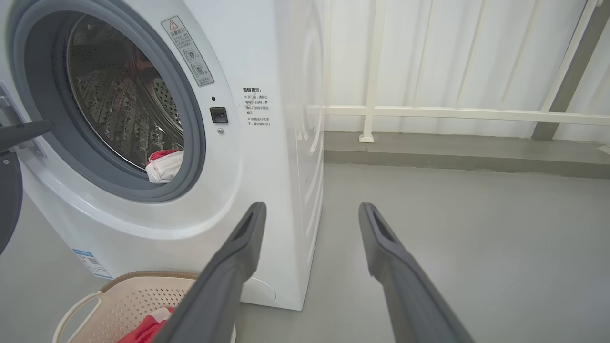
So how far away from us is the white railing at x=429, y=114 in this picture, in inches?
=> 43.6 inches
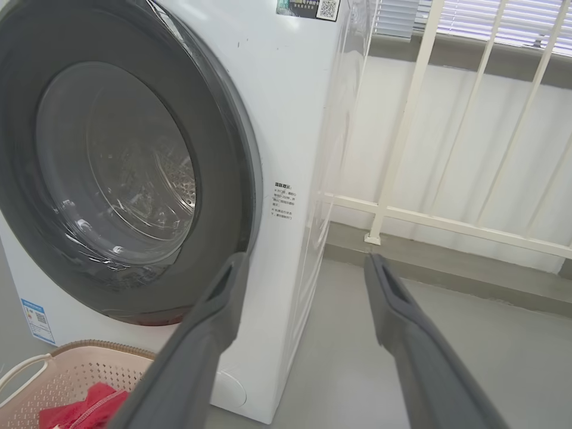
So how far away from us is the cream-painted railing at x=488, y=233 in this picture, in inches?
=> 46.1 inches
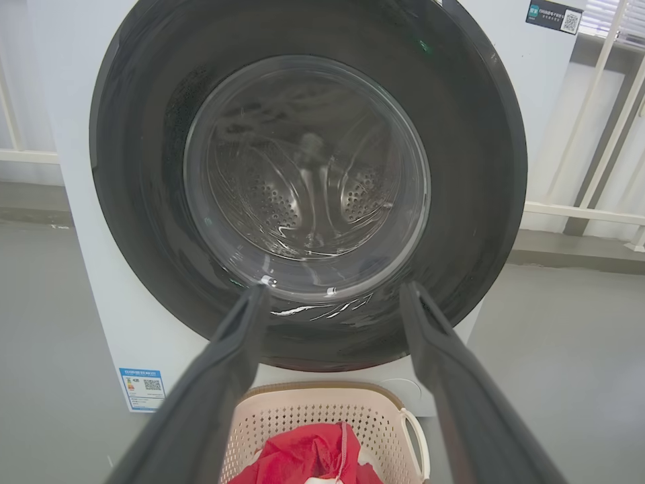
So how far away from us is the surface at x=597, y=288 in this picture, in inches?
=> 48.2 inches
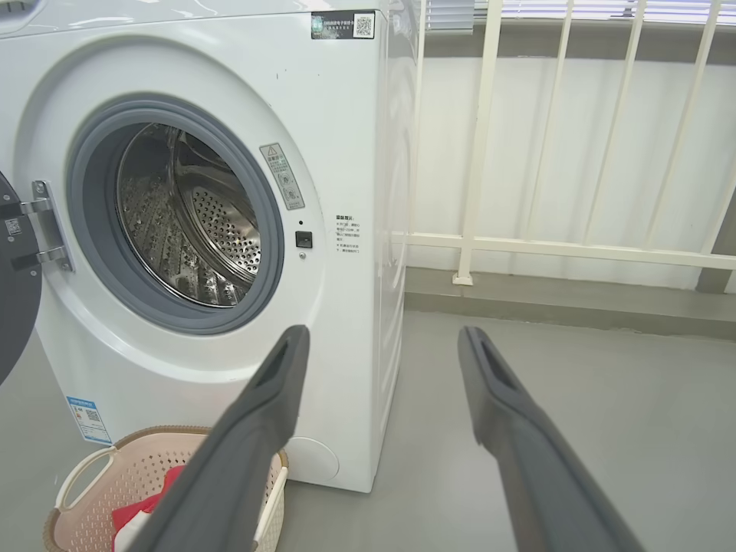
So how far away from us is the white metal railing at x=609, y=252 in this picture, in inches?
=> 50.1 inches
